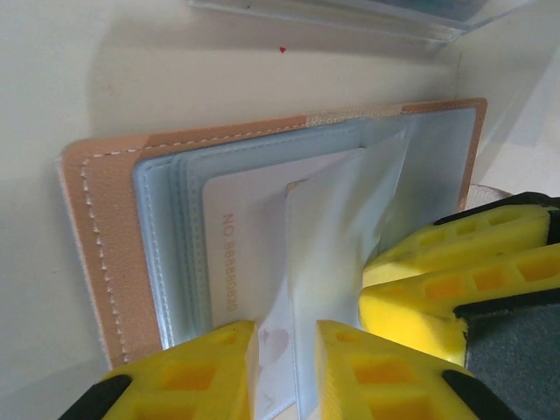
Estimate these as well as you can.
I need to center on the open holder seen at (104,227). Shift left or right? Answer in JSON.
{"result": "left"}
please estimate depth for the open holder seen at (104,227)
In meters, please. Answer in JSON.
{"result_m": 0.069}
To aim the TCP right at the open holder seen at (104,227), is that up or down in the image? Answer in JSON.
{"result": "up"}
